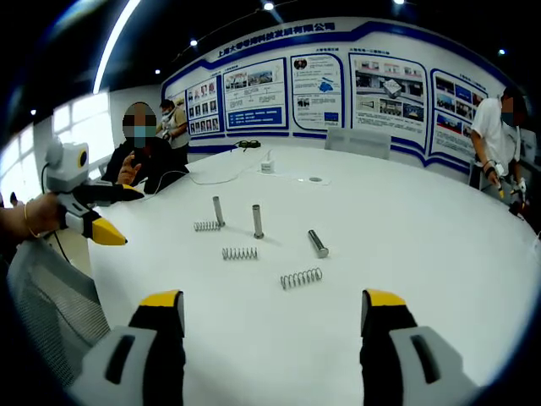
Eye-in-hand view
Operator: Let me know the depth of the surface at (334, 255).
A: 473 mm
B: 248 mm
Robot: B
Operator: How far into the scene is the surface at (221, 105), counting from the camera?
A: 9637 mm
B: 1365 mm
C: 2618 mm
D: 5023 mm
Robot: C
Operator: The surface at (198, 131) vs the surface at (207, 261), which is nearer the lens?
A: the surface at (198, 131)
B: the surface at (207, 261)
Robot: B
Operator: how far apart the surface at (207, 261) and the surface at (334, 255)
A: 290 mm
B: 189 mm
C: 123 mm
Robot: B
